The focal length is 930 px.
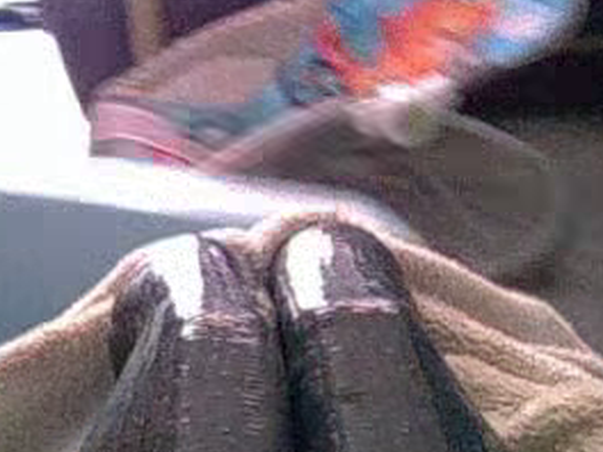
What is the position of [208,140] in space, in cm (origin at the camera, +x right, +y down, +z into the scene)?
(-12.9, -11.9, 128.9)

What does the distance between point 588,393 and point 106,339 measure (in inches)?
1.90

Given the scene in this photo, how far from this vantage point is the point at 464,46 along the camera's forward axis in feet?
3.970

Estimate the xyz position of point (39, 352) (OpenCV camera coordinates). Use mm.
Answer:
(-29, 14, 100)

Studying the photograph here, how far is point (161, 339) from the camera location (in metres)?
0.074

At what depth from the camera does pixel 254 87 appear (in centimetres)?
134.6

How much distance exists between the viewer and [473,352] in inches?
4.21

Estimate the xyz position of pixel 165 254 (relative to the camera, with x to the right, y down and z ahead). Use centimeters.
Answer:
(-1.4, 0.3, 9.3)

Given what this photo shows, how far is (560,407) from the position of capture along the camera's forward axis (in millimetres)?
90

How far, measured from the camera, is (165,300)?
0.267ft

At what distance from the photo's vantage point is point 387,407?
6.6 cm

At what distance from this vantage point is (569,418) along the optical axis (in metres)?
0.089

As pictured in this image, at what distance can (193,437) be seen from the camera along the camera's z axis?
6.2 cm
